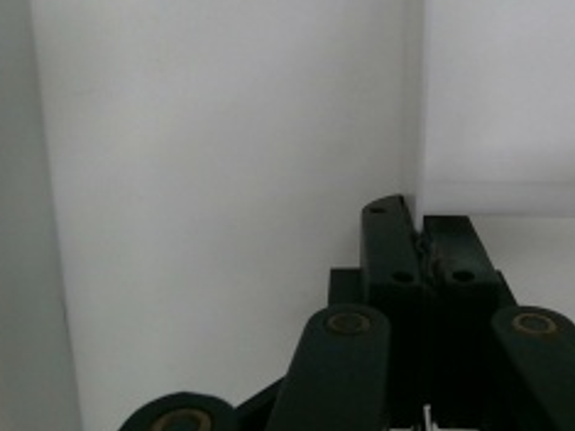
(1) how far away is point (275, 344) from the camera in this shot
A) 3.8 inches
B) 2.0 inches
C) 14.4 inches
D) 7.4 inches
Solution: D
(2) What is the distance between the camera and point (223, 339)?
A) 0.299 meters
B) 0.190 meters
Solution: B
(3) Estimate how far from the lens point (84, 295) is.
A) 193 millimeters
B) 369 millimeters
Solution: A
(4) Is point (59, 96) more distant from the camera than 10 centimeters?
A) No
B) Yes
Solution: B
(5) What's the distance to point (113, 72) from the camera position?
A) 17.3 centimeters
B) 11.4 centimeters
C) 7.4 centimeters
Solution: A
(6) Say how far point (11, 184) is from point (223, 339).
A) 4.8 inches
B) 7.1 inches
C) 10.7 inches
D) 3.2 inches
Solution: D
